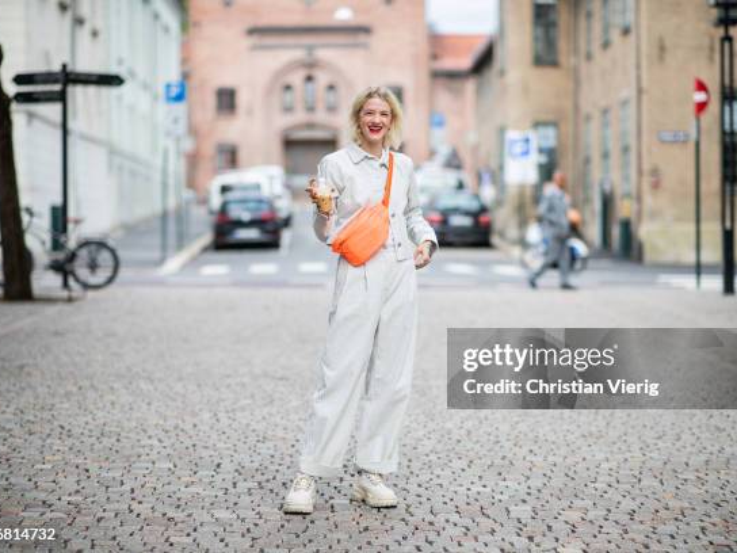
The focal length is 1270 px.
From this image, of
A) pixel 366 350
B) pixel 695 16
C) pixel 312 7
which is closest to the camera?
pixel 366 350

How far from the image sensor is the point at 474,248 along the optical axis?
36.4 m

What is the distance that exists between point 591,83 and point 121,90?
1677 centimetres

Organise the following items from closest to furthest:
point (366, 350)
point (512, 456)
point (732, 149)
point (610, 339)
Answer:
point (366, 350), point (512, 456), point (610, 339), point (732, 149)

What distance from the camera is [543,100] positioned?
39483 millimetres

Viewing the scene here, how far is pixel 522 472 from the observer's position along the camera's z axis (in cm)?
636

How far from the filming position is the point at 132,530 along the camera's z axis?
5.08 meters

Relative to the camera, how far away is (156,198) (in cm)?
5462

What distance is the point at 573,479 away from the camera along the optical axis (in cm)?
618

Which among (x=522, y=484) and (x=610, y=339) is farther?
(x=610, y=339)

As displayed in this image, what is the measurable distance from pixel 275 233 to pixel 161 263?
24.1 ft

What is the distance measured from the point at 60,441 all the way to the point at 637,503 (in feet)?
10.8

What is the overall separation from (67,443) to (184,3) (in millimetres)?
62037

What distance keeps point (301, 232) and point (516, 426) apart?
3619 centimetres

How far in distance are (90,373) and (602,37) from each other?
26132 millimetres

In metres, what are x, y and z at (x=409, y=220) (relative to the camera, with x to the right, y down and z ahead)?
(0.19, -0.26, 5.80)

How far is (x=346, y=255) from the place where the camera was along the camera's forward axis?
548 centimetres

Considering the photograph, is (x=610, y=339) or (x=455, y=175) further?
(x=455, y=175)

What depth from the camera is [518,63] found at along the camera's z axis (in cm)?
3958

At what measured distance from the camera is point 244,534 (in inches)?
198

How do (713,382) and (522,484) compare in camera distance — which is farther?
(713,382)

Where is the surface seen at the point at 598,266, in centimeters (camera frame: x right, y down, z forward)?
(508, -22, 2811)

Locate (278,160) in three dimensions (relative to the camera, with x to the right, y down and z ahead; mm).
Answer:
(-5432, -6984, 76643)
